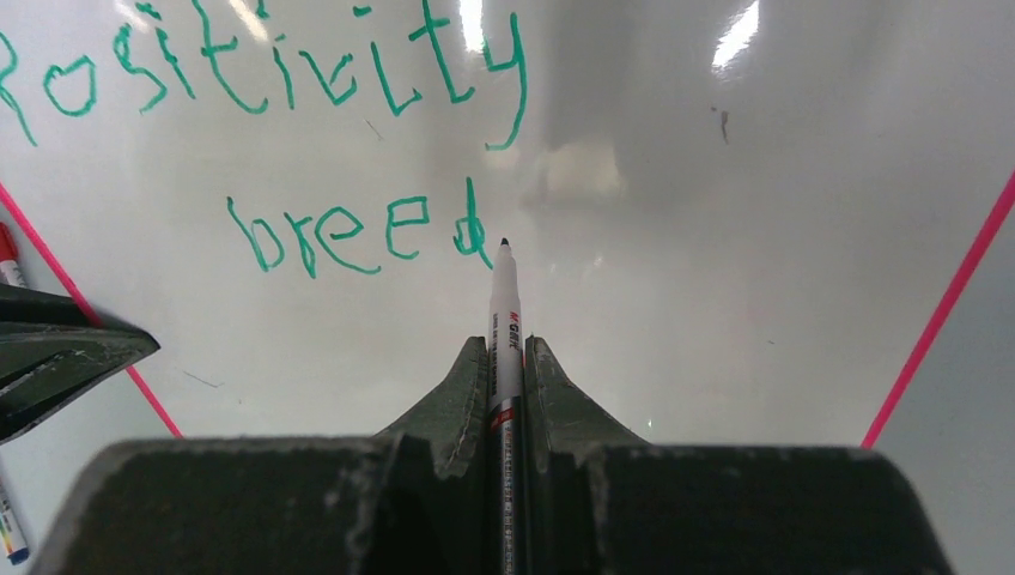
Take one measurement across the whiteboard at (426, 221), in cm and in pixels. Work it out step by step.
True span ≈ 41.2 cm
Opposite edges: (29, 221), (982, 221)
Apparent span = 982 - 29 = 953 px
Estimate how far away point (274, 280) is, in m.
0.25
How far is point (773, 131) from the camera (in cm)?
18.5
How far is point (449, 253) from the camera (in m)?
0.23
